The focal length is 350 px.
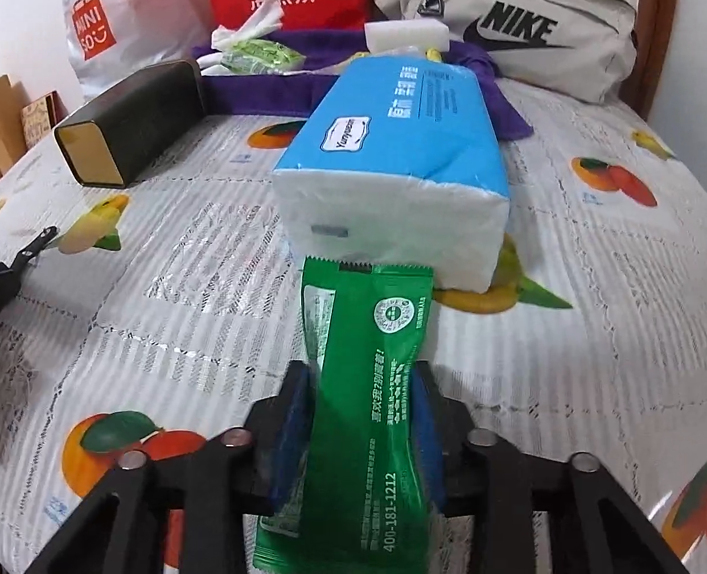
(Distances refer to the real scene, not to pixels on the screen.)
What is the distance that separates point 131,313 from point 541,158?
0.283 metres

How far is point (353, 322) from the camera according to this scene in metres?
0.132

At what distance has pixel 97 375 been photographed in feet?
0.410

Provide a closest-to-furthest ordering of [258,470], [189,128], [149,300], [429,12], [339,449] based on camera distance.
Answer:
[258,470]
[339,449]
[149,300]
[189,128]
[429,12]

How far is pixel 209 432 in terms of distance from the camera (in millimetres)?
113

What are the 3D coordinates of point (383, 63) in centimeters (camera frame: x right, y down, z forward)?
(1.8, -14.1, 18.9)

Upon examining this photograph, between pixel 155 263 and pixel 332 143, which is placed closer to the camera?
pixel 332 143

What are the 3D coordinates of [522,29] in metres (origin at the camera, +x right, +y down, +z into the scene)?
(0.200, -0.305, 0.295)

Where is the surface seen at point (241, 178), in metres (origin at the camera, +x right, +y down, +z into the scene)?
(-0.073, -0.070, 0.213)

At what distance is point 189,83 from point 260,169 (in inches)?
5.11

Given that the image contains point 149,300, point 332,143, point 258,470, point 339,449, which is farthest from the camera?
point 149,300

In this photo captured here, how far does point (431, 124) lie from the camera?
0.130 m

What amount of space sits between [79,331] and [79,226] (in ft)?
0.340

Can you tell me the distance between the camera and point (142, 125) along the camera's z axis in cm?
21.1

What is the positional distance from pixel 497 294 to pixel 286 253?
102 millimetres

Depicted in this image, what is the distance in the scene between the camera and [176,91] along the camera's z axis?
23.1 cm

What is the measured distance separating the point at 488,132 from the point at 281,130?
17.5 cm

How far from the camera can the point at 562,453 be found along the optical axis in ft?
0.331

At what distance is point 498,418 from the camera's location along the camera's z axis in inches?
4.44

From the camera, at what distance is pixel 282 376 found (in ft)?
0.417

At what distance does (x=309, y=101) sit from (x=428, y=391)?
245 millimetres

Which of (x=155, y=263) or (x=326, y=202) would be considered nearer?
(x=326, y=202)

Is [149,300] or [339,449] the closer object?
[339,449]
